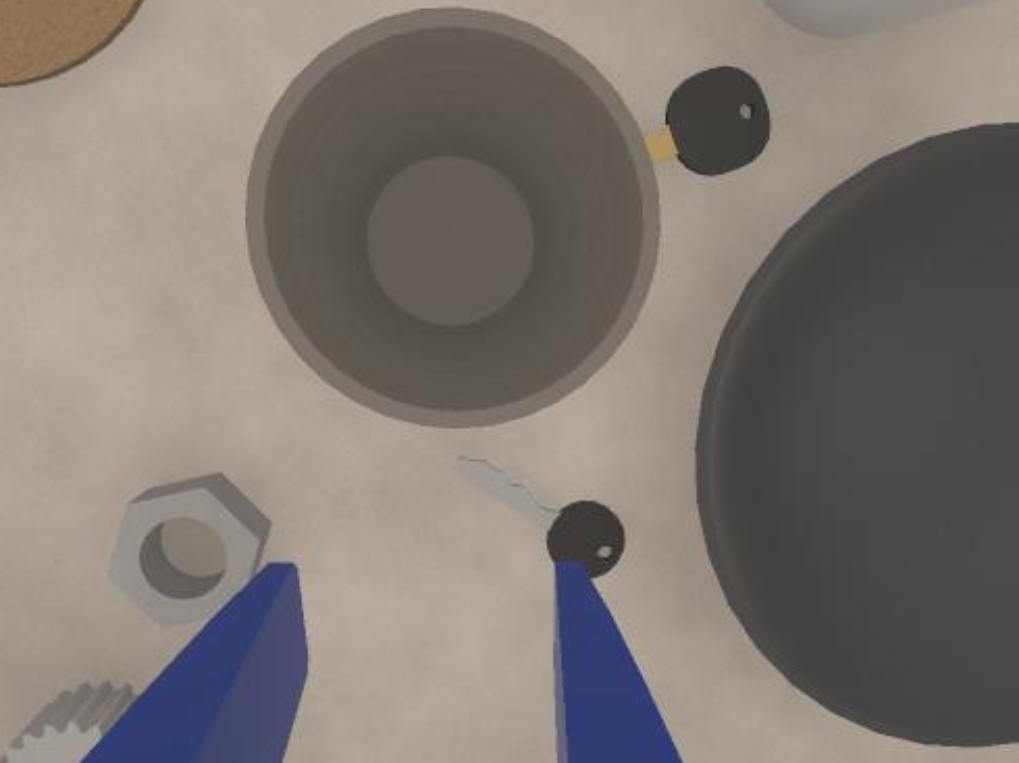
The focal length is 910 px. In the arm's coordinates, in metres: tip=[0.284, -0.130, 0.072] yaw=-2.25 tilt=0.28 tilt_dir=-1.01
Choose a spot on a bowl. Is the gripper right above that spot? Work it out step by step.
Bowl: pixel (995, 435)
Where the gripper would land: (433, 449)
Gap right in the picture ≈ 0.154 m
Gap up in the picture ≈ 0.001 m
Picture right, in the arm's axes = (cos(yaw), sin(yaw)) = (cos(-2.25), sin(-2.25)) = (-0.628, -0.778)
Picture up, in the arm's axes = (-sin(yaw), cos(yaw)) = (0.778, -0.628)
Move = gap right × picture right + gap up × picture up = 0.154 × (-0.628, -0.778) + 0.001 × (0.778, -0.628) = (-0.096, -0.120) m
Goal = tip + move = (0.284, -0.130) + (-0.096, -0.120) = (0.188, -0.250) m
Distance to move = √((-0.096)² + (-0.120)²) = 0.154 m
Lined up (within 0.02 m)? 0.154 ≥ 0.02, so no
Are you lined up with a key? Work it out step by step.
Key: pixel (562, 527)
Where the gripper would land: (433, 449)
Gap right in the picture ≈ 0.034 m
Gap up in the picture ≈ -0.021 m
Picture right, in the arm's axes = (cos(yaw), sin(yaw)) = (cos(-2.25), sin(-2.25)) = (-0.628, -0.778)
Picture up, in the arm's axes = (-sin(yaw), cos(yaw)) = (0.778, -0.628)
Move = gap right × picture right + gap up × picture up = 0.034 × (-0.628, -0.778) + (-0.021) × (0.778, -0.628) = (-0.038, -0.013) m
Goal = tip + move = (0.284, -0.130) + (-0.038, -0.013) = (0.246, -0.143) m
Distance to move = √((-0.038)² + (-0.013)²) = 0.040 m
Lined up (within 0.02 m)? 0.040 ≥ 0.02, so no
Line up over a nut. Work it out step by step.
Nut: pixel (161, 576)
Where the gripper would land: (433, 449)
Gap right in the picture ≈ -0.068 m
Gap up in the picture ≈ -0.029 m
Picture right, in the arm's axes = (cos(yaw), sin(yaw)) = (cos(-2.25), sin(-2.25)) = (-0.628, -0.778)
Picture up, in the arm's axes = (-sin(yaw), cos(yaw)) = (0.778, -0.628)
Move = gap right × picture right + gap up × picture up = -0.068 × (-0.628, -0.778) + (-0.029) × (0.778, -0.628) = (0.020, 0.071) m
Goal = tip + move = (0.284, -0.130) + (0.020, 0.071) = (0.304, -0.059) m
Distance to move = √(0.020² + 0.071²) = 0.074 m
Already lined up (within 0.02 m)? 0.074 ≥ 0.02, so no
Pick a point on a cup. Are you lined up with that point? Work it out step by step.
Cup: pixel (452, 217)
Where the gripper would land: (433, 449)
Gap right in the picture ≈ 0.006 m
Gap up in the picture ≈ 0.059 m
Picture right, in the arm's axes = (cos(yaw), sin(yaw)) = (cos(-2.25), sin(-2.25)) = (-0.628, -0.778)
Picture up, in the arm's axes = (-sin(yaw), cos(yaw)) = (0.778, -0.628)
Move = gap right × picture right + gap up × picture up = 0.006 × (-0.628, -0.778) + 0.059 × (0.778, -0.628) = (0.042, -0.042) m
Goal = tip + move = (0.284, -0.130) + (0.042, -0.042) = (0.326, -0.172) m
Distance to move = √(0.042² + (-0.042)²) = 0.059 m
Lined up (within 0.02 m)? 0.059 ≥ 0.02, so no
